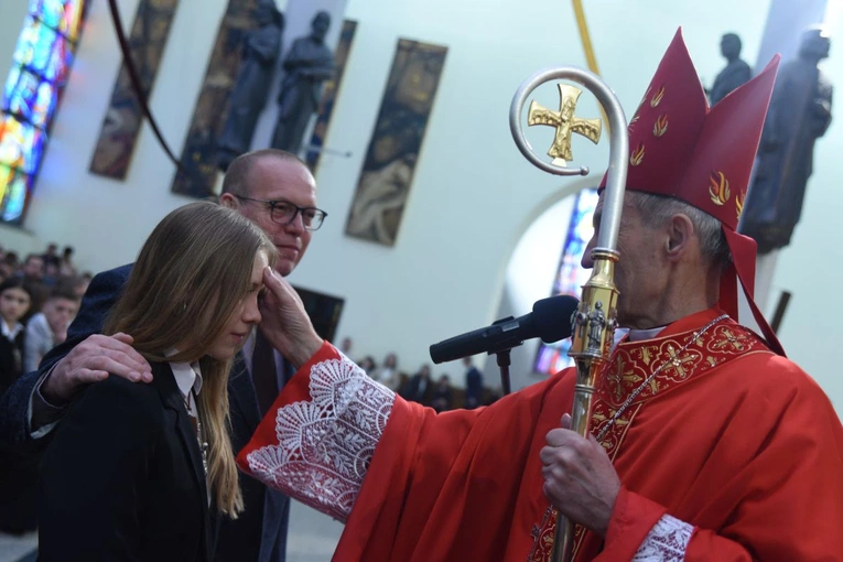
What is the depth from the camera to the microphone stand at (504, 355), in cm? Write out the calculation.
Opposite edges: (502, 318), (509, 394)
Real size across the line of sight ≈ 15.4 cm
Apparent size = √((509 − 502)² + (394 − 318)²) = 76 px
Focal length ≈ 1020 px
Distance from the camera = focal length × real size ÷ apparent size = 1020 × 15.4 ÷ 76 = 206.7 cm
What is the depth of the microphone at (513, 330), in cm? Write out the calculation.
Opposite edges: (429, 354), (576, 309)
Real size across the line of sight ≈ 29.9 cm
Apparent size = √((576 − 429)² + (354 − 309)²) = 154 px
Distance from the camera = focal length × real size ÷ apparent size = 1020 × 29.9 ÷ 154 = 198.0 cm
